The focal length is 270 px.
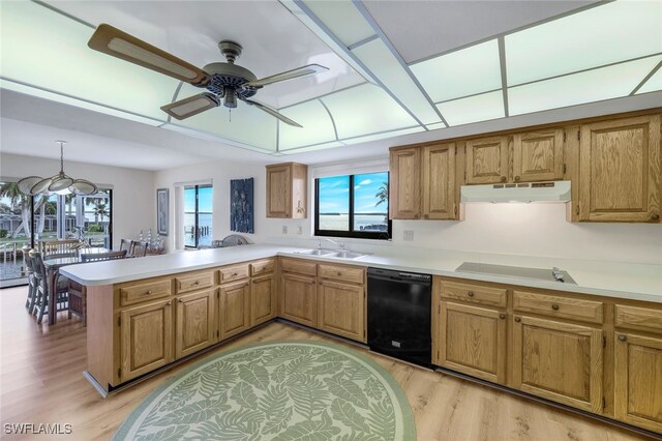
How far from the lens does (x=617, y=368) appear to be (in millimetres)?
1845

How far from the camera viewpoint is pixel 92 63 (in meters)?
2.01

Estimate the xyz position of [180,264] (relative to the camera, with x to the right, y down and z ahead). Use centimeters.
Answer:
(-145, 42, 264)

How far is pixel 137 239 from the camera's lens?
6.54 metres

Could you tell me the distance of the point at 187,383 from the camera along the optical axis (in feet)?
7.54

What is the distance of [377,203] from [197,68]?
2.67 m

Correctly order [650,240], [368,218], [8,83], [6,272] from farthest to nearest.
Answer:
1. [6,272]
2. [368,218]
3. [650,240]
4. [8,83]

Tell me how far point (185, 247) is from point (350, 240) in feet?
13.8

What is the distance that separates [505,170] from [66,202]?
7.81 m

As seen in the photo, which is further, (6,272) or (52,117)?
(6,272)

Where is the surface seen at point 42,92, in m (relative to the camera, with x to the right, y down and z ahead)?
(-2.01, -0.89, 1.91)

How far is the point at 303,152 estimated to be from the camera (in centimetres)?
341

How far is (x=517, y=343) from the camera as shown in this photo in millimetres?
2164

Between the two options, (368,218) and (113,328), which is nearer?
(113,328)

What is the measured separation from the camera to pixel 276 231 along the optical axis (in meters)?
4.42

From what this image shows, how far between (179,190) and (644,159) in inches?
278

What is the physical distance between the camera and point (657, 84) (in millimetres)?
1726

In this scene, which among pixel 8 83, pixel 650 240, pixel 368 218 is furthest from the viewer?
pixel 368 218

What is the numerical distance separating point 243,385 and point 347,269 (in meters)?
1.44

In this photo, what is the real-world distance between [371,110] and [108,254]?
3.79m

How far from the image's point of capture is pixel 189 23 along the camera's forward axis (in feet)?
5.24

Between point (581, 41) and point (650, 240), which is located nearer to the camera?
point (581, 41)

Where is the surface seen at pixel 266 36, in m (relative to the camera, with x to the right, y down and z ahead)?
(-0.40, -1.14, 1.70)
